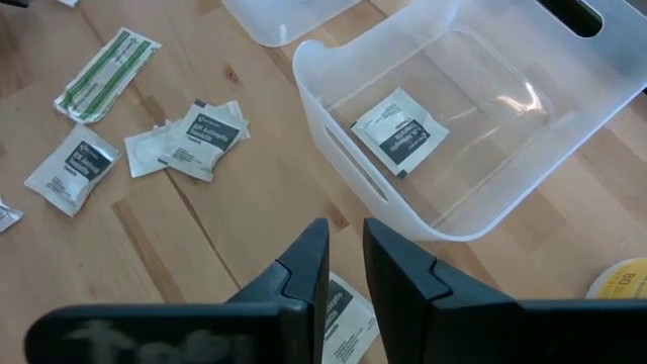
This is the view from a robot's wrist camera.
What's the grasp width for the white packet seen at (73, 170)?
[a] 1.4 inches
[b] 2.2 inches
b
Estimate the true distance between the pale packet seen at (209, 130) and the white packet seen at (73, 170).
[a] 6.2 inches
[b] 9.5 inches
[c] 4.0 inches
c
